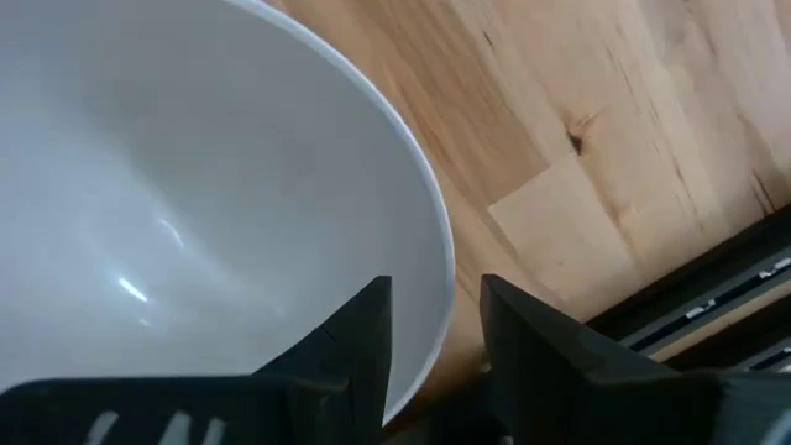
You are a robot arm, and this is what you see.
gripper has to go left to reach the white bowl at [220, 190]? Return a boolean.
true
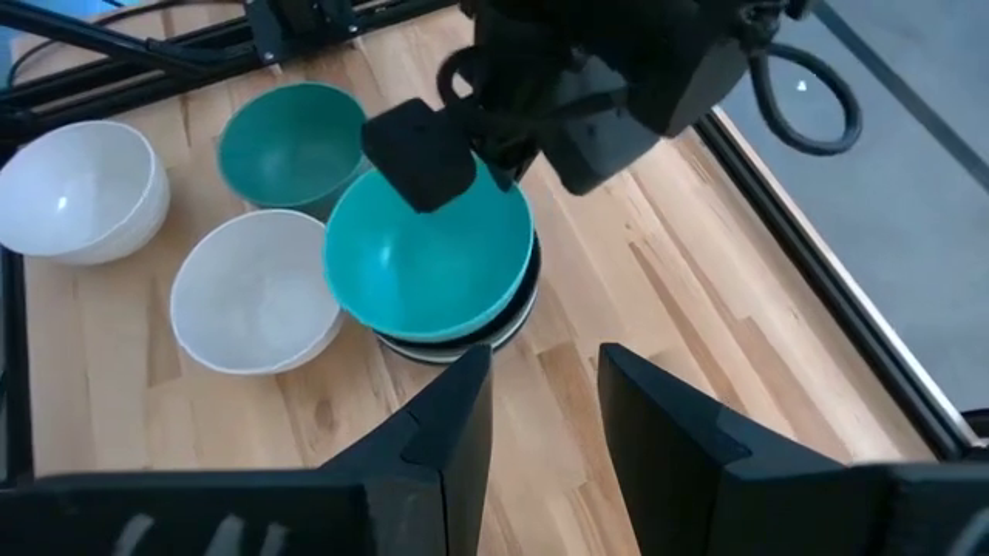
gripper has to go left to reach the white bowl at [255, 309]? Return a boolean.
true
